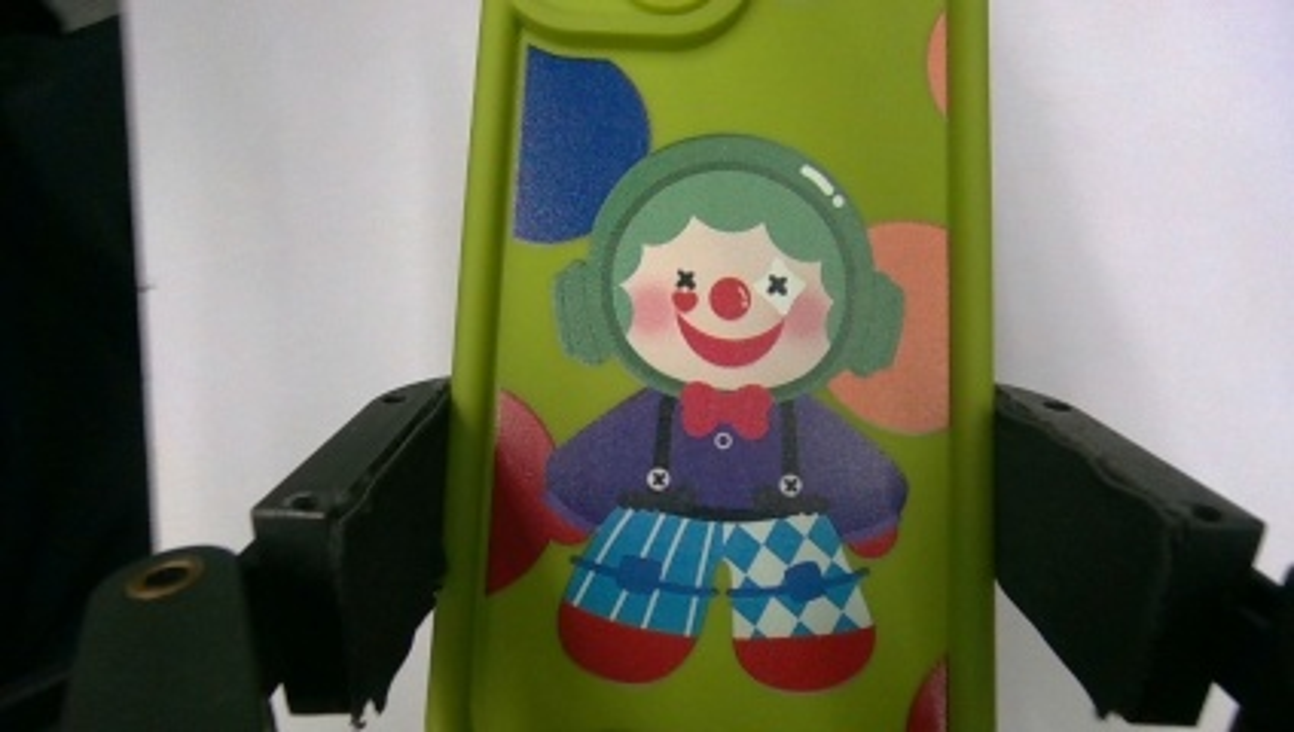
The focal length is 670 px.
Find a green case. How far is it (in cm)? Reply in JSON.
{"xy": [721, 532], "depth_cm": 7.9}
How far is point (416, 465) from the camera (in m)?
0.07
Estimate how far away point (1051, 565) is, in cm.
6.9
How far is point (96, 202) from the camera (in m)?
0.24
